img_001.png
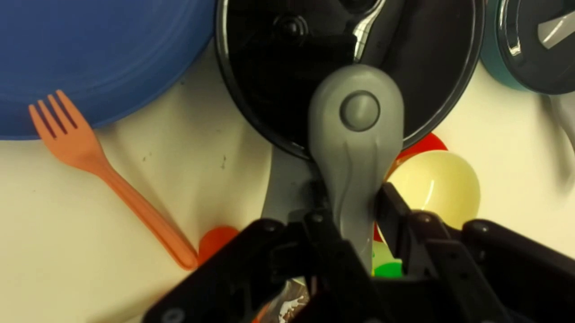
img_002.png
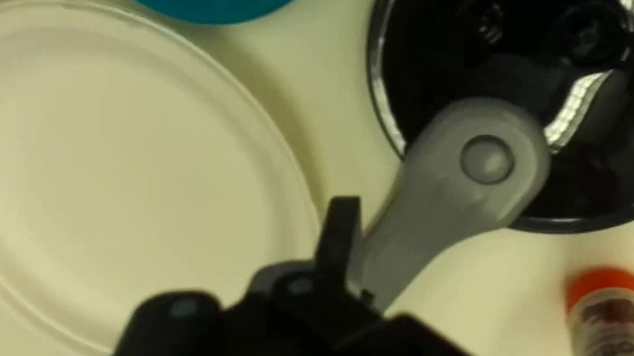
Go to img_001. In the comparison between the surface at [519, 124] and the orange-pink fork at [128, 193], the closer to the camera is the orange-pink fork at [128, 193].
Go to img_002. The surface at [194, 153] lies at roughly 271 millimetres from the camera.
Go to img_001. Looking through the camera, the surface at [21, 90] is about 202 millimetres away.
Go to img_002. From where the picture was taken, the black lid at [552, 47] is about 202 millimetres away.
